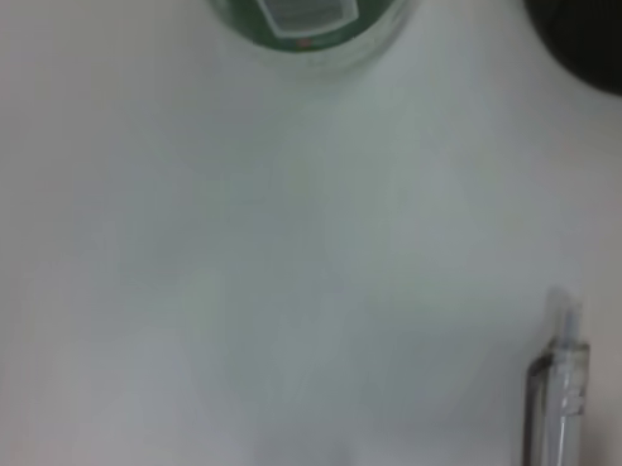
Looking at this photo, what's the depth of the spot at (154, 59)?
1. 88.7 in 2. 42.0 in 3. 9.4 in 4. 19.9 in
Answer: 3
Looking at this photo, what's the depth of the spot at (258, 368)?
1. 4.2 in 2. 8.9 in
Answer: 2
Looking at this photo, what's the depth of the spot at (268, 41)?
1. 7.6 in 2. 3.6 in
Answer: 1
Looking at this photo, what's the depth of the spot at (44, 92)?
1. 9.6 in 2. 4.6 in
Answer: 1
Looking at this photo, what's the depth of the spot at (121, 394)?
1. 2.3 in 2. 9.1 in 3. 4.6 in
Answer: 2
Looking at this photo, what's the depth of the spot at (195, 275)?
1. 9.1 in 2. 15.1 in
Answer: 1
